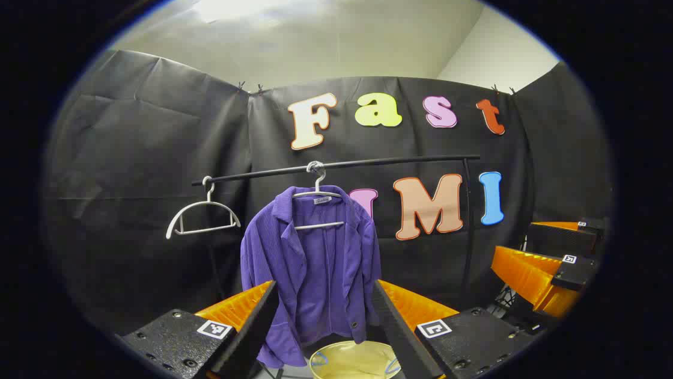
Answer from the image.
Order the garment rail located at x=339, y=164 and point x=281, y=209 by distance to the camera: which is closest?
point x=281, y=209
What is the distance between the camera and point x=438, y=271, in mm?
approximately 721 millimetres
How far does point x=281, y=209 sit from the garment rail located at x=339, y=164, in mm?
approximately 202 millimetres
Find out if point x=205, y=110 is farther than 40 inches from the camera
nope
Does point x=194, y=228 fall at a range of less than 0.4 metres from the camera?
nope
